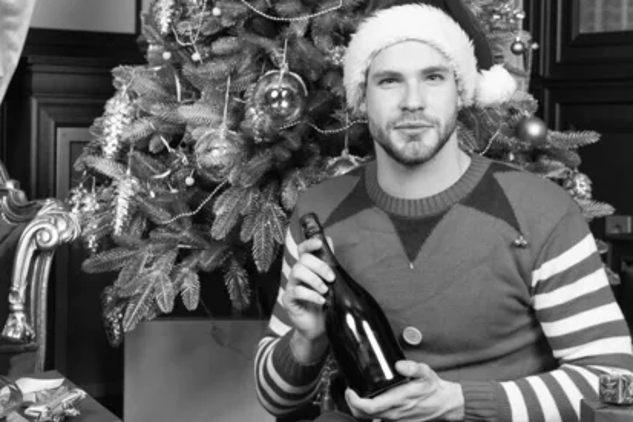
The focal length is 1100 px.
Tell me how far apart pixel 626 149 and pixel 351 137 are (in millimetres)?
1480

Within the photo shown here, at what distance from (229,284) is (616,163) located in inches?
67.2

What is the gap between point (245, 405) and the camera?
2.77 metres

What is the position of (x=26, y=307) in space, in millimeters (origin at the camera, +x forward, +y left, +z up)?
(2415, 633, -211)

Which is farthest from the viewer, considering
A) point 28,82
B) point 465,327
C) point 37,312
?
point 28,82

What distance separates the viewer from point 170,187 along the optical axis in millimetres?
2595

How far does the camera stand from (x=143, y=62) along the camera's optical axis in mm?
3567

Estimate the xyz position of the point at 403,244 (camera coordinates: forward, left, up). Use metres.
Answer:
(1.84, -0.15, -0.06)

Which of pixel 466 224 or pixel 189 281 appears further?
pixel 189 281

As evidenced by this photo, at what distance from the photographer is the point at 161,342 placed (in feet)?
9.00

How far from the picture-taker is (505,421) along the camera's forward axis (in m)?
1.71

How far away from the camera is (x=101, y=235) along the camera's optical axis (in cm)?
263

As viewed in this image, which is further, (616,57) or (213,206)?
(616,57)

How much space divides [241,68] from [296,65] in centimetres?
13

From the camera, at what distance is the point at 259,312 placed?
9.16 ft

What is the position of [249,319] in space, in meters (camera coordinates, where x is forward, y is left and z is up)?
(2.74, 0.17, -0.27)

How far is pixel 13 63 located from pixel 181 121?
2.40ft

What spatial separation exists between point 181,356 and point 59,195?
0.80m

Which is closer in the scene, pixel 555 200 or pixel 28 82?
pixel 555 200

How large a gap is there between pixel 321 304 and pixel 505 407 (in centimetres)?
33

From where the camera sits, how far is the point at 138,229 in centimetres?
257

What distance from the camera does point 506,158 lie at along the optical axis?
2.66 m

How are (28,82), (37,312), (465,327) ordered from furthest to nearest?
1. (28,82)
2. (37,312)
3. (465,327)
